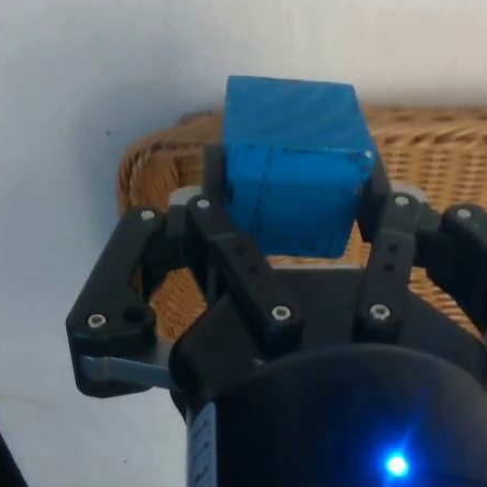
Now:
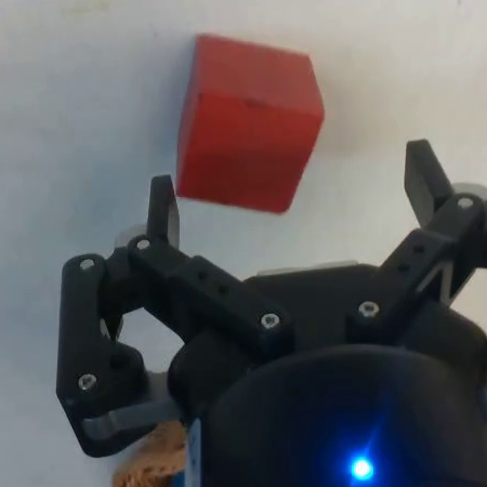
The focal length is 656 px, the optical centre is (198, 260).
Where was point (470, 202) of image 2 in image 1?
moved
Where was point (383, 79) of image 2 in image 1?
out of view
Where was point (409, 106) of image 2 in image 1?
out of view
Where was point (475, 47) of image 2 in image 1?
out of view
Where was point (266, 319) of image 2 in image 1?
moved
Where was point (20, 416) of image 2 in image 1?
[19, 129]
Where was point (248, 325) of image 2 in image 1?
moved
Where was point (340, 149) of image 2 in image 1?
out of view
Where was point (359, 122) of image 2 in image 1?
out of view
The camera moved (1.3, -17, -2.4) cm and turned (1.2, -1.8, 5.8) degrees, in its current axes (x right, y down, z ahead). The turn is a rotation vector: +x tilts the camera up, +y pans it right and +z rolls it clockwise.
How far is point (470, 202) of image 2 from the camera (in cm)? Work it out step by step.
In image 1: it moved, so can't triangulate
Depth: about 17.5 cm
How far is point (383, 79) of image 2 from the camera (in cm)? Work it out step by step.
In image 1: out of view, so can't triangulate
Depth: about 28.9 cm
